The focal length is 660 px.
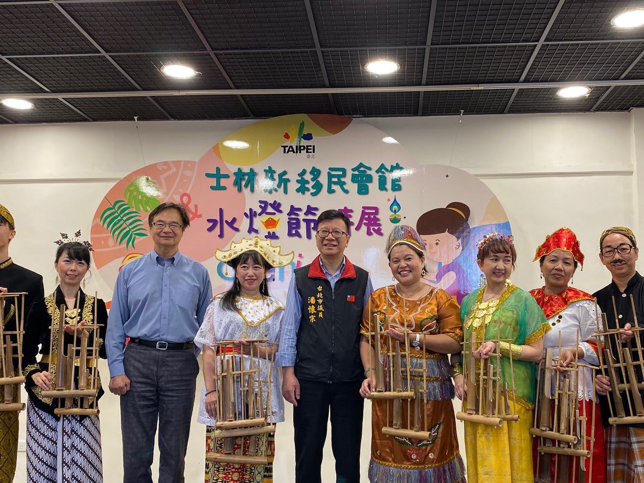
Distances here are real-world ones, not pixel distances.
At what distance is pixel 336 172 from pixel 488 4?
6.04 ft

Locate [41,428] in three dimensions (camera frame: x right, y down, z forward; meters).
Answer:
(-1.37, 0.92, 3.25)

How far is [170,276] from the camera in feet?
11.3

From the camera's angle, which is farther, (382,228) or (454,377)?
(382,228)

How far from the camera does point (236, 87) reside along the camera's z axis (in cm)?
482

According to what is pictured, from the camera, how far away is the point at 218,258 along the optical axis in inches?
129

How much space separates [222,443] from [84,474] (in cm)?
76

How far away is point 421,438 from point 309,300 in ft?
2.86

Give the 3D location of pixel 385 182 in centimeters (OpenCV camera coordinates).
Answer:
(49, -45, 507)

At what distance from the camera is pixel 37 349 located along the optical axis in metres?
3.43

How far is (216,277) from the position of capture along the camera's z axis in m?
5.09

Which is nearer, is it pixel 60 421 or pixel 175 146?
pixel 60 421

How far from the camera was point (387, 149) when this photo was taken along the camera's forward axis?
5122mm

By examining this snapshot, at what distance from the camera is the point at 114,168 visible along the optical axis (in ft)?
17.8

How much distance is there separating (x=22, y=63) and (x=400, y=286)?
3.03 metres

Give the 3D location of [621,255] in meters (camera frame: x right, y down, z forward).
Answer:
(1.35, 0.06, 2.92)

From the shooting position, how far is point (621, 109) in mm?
5088

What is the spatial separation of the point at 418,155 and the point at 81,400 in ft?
10.1

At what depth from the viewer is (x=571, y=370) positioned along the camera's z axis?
275 cm

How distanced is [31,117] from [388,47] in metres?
3.00

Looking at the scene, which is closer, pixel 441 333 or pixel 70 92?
pixel 441 333
